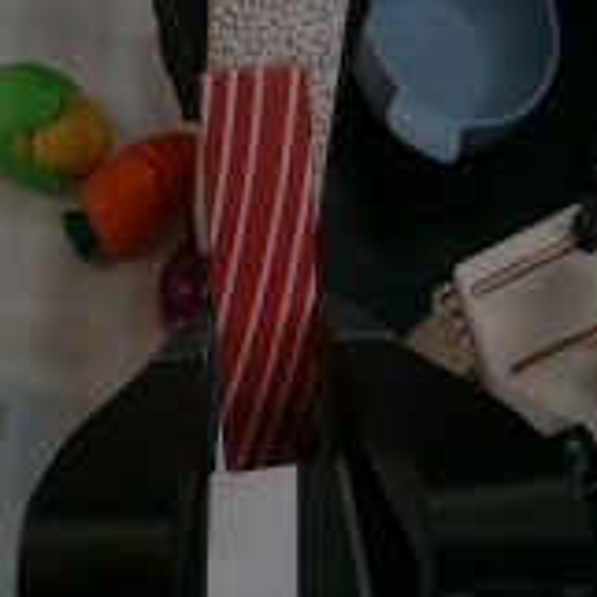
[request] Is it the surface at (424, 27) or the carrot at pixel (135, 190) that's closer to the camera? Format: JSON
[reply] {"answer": "carrot at pixel (135, 190)"}
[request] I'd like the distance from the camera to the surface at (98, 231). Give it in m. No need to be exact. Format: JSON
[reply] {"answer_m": 0.26}
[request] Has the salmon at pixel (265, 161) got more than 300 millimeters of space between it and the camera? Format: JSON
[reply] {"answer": false}
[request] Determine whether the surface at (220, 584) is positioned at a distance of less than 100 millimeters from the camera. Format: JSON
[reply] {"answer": false}
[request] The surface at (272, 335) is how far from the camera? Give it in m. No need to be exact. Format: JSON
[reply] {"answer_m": 0.13}
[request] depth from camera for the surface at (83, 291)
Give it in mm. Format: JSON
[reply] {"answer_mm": 277}
